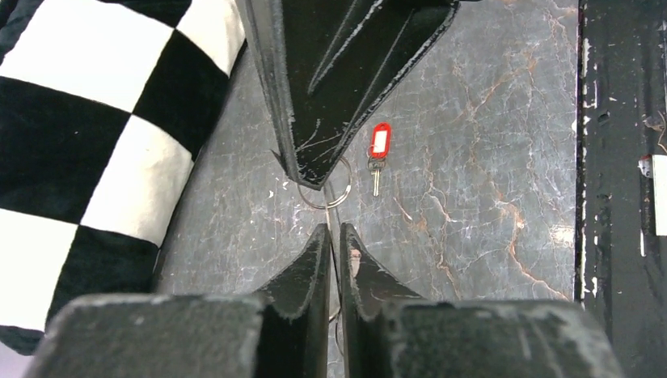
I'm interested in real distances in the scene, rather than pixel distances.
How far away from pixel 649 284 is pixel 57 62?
65.8cm

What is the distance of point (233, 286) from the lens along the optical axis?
45.5cm

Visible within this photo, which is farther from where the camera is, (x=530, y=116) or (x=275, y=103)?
(x=530, y=116)

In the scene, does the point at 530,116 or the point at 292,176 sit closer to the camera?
the point at 292,176

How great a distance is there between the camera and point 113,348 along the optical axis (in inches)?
1.23

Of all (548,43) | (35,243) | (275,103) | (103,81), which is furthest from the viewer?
(103,81)

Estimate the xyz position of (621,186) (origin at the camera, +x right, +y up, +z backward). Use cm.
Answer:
(24.5, 0.2, -28.9)

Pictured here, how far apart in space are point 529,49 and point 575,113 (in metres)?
0.09

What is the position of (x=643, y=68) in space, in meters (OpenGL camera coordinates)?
(0.285, 0.111, -0.313)

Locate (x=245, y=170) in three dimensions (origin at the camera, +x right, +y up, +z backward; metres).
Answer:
(-0.132, 0.028, -0.525)

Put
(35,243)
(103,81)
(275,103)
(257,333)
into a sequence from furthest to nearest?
1. (103,81)
2. (35,243)
3. (275,103)
4. (257,333)

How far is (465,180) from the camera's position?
35.8 centimetres

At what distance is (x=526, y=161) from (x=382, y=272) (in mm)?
303

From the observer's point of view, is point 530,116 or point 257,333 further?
point 530,116

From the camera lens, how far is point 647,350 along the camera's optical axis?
0.25 m

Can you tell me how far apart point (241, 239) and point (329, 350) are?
19.3 centimetres

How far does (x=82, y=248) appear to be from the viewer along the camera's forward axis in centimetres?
41.5

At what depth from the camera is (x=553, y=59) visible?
35.8 centimetres

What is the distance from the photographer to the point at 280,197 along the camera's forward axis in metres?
0.47

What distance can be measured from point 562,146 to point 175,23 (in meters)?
0.53

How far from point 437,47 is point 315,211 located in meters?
0.26

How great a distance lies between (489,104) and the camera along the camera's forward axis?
0.38 m

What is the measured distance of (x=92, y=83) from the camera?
0.45 meters
